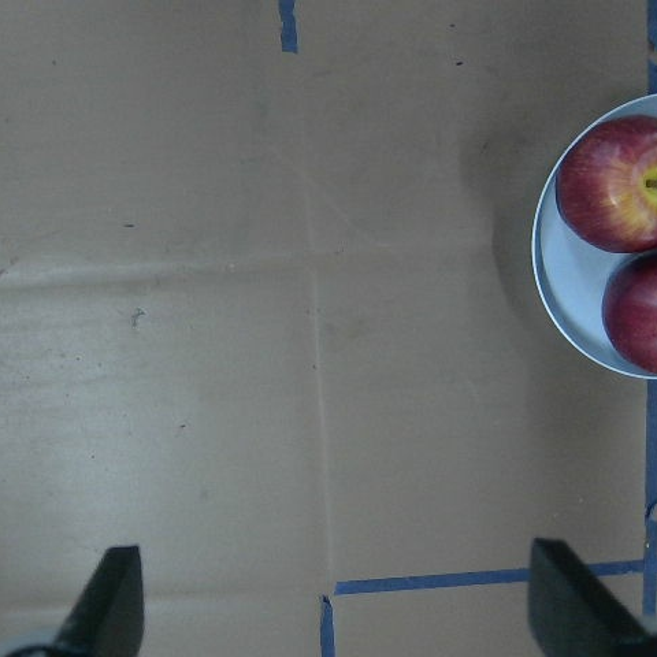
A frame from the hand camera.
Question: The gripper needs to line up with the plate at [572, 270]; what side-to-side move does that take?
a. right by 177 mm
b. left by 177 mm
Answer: a. right by 177 mm

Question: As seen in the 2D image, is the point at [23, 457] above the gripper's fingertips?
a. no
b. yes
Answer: b. yes

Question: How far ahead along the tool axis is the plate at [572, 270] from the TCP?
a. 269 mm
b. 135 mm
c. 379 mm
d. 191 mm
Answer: a. 269 mm

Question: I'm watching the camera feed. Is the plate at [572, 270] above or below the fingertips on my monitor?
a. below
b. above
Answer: b. above

